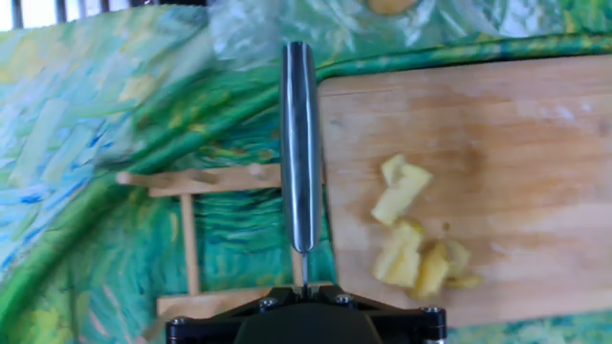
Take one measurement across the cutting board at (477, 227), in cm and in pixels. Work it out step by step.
Physical size ~ 23.2 cm
Opposite edges: (464, 66), (486, 322)
Size in pixels = sqrt((486 - 464)**2 + (322 - 66)**2) = 257 px
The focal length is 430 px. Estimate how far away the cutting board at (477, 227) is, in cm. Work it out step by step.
Depth = focal length * physical size / size in pixels = 430 * 23.2 / 257 = 38.8 cm
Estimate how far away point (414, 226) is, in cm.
38.4
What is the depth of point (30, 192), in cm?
38.3
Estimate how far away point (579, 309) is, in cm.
39.3
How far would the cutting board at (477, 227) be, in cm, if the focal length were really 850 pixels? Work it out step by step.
Depth = focal length * physical size / size in pixels = 850 * 23.2 / 257 = 76.7 cm
